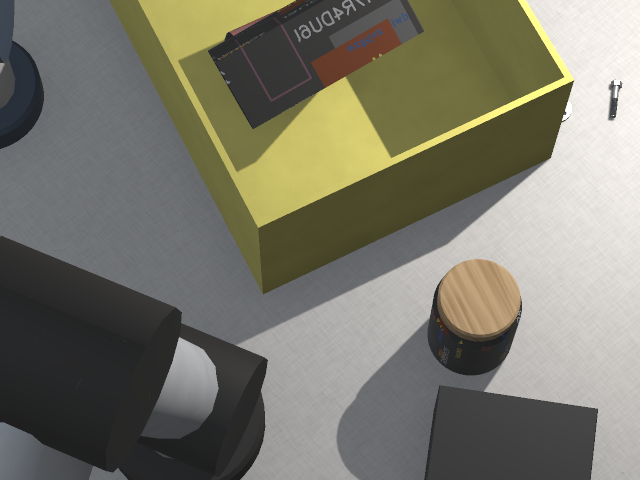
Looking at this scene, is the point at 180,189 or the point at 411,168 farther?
the point at 180,189

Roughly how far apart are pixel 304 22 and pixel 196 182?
0.22 metres

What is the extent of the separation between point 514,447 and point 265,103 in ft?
1.19

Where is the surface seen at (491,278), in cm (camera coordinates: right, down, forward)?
(14.6, 3.3, 163.1)

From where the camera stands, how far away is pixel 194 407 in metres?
1.45

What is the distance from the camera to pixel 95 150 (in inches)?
70.50

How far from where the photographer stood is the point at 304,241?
166.7cm

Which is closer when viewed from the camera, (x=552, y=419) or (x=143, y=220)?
(x=552, y=419)

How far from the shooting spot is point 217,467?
5.141 feet

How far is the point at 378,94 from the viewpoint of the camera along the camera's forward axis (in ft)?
5.93

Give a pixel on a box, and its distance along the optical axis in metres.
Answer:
(308, 50), 1.647 metres

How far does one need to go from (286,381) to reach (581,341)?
0.27 meters

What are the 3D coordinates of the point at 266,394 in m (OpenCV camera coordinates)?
(-0.048, 0.138, 1.708)

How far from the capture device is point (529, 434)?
63.47 inches

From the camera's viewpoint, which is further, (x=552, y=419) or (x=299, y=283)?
(x=299, y=283)

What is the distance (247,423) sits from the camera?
1.64 metres

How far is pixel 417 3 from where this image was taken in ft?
6.05

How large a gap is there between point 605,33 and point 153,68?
435 millimetres
